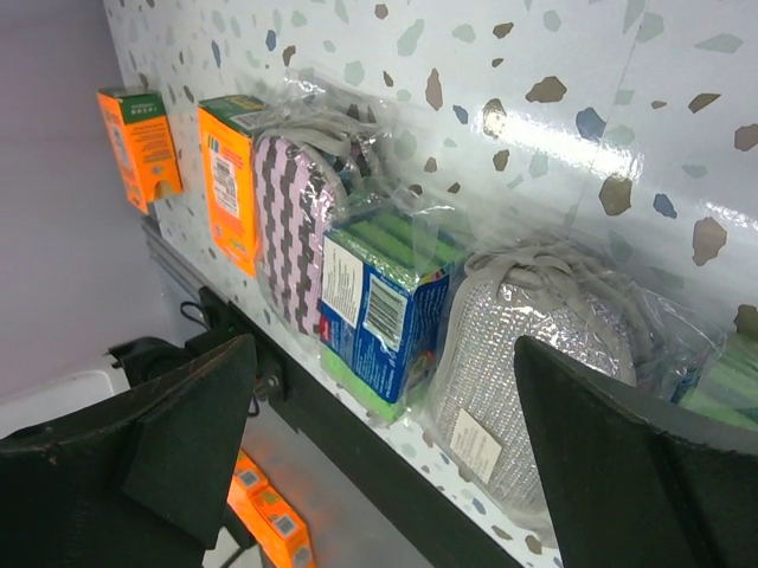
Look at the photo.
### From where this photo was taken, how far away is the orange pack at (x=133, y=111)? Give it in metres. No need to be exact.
About 0.50 m

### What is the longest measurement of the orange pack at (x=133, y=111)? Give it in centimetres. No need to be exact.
About 12 cm

